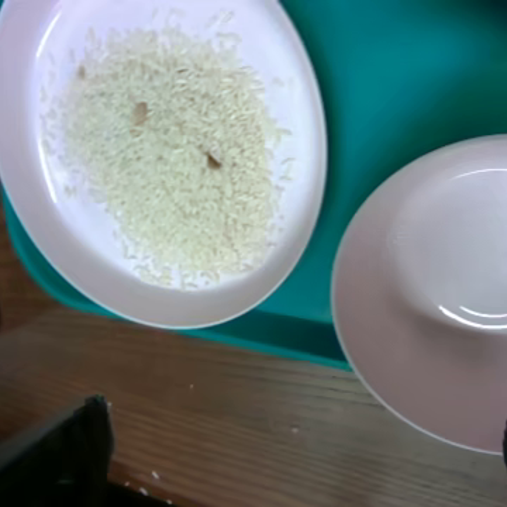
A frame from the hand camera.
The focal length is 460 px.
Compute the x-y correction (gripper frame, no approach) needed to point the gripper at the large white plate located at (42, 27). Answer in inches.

5.1in left, then 3.1in up.

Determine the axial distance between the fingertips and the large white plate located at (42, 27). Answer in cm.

17.3cm.

